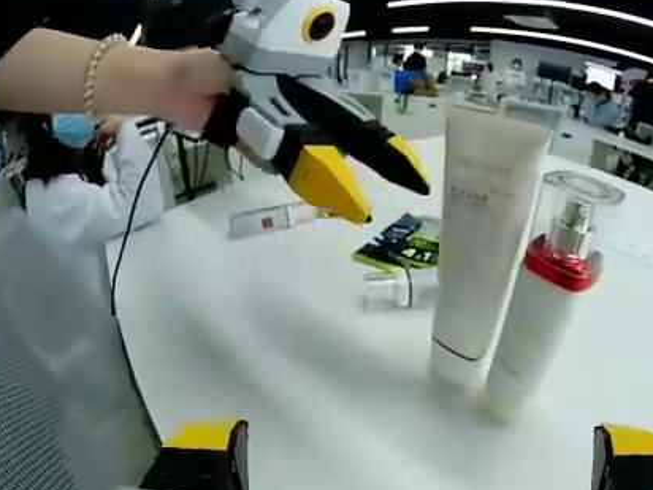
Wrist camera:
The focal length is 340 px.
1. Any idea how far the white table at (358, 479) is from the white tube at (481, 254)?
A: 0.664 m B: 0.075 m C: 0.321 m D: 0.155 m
D
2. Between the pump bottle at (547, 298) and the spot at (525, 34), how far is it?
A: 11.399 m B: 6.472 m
B
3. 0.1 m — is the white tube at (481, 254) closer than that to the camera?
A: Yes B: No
B
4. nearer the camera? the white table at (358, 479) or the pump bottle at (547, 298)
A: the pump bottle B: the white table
A
